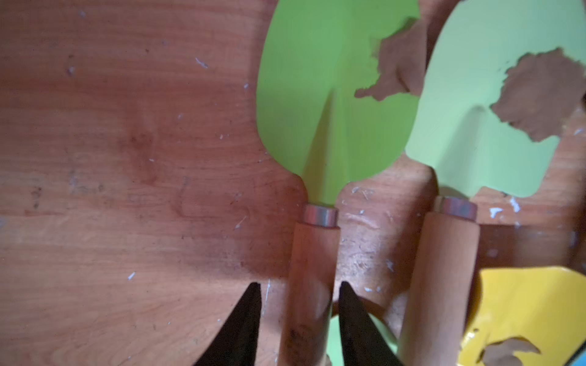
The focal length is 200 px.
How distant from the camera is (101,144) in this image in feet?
0.329

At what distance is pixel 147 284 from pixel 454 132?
0.177 metres

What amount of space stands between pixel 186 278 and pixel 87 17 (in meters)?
0.125

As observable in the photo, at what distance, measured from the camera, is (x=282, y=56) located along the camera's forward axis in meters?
0.095

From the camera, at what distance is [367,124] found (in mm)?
100

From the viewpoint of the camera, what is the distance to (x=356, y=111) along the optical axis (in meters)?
0.099

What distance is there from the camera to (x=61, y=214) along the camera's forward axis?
10.5 centimetres

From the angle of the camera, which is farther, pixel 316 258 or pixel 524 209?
pixel 524 209

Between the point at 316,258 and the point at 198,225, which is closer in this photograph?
the point at 316,258

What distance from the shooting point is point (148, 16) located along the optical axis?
9.3 cm

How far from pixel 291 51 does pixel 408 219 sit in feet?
0.326

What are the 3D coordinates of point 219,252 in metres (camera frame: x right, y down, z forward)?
(-0.041, 0.038, 0.110)

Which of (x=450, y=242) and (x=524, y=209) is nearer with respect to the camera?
(x=450, y=242)

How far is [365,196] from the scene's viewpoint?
4.25 inches

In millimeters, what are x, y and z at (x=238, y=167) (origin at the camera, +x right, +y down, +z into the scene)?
(-29, -4, 104)

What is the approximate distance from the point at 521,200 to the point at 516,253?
28mm

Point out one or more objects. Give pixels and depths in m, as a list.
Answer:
- yellow trowel (522, 310): 0.105 m
- pale green trowel (475, 127): 0.101 m

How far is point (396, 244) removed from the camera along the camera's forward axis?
11.2 cm
